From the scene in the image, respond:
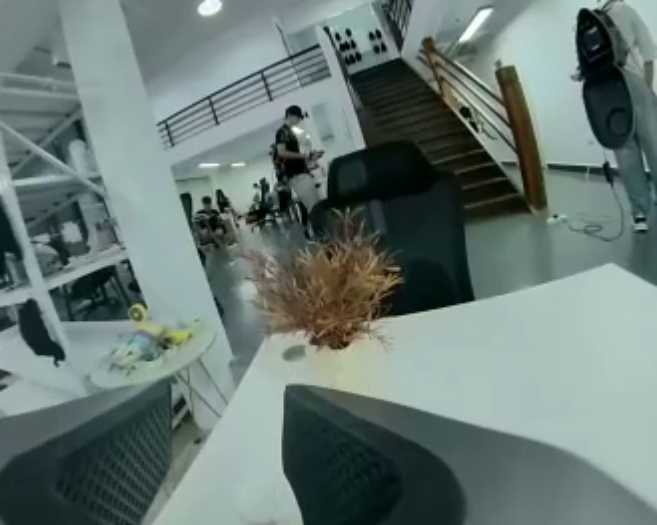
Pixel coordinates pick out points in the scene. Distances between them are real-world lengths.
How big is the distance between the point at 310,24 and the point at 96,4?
611.5 centimetres

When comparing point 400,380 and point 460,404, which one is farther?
point 400,380

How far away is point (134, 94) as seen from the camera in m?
1.046

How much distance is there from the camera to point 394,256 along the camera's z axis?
40.45 inches

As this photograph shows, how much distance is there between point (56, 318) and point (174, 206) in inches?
27.65

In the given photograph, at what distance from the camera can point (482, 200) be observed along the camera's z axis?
2.894 m

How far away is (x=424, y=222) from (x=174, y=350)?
35.30 inches

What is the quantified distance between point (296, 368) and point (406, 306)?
1.907 feet

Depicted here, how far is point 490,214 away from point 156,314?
2.815 metres

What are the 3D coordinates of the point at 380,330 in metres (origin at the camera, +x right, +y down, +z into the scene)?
(0.107, 0.137, 0.633)

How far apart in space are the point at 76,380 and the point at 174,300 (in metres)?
0.523

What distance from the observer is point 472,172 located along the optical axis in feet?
10.082

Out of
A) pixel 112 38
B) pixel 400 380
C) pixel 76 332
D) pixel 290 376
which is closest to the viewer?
pixel 400 380

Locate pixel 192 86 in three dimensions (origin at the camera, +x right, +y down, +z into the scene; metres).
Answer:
(-2.778, -3.892, 5.479)

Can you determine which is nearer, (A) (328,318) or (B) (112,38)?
(A) (328,318)

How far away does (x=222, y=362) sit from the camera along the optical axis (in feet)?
4.566

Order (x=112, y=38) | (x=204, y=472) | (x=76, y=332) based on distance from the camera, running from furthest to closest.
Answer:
(x=76, y=332), (x=112, y=38), (x=204, y=472)

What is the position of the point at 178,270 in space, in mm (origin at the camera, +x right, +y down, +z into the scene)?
(-651, 44, 1217)

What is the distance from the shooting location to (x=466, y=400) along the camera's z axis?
0.409m

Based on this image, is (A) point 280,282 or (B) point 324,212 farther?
(B) point 324,212

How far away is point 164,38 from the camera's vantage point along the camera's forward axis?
4.554 metres

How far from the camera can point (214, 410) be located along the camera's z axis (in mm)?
1333

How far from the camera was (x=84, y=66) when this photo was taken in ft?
2.859
